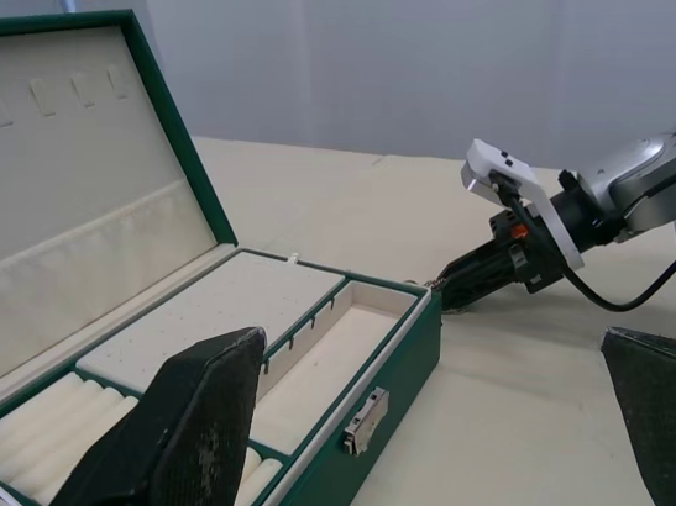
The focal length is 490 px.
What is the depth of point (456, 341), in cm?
35.7
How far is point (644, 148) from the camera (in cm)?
31.2
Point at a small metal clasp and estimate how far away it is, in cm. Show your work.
Pixel: (366, 420)
Endpoints: (348, 452), (383, 389)
Span in pixels = sqrt((383 - 348)^2 + (452 - 389)^2) = 72 px
Physical span ≈ 3.3 cm
Distance = focal length * physical span / span in pixels = 490 * 3.3 / 72 = 22.5 cm
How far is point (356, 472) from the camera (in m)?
0.243
